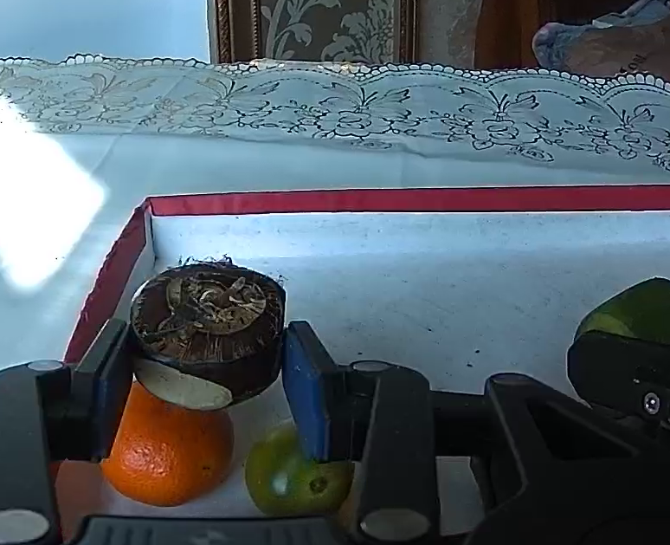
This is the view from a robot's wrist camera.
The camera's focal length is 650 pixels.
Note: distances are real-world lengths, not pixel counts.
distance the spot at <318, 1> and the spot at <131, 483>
Best guess: 34.5 inches.

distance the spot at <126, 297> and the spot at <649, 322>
Best guess: 7.9 inches.

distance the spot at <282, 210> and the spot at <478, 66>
Best guess: 42.8 inches.

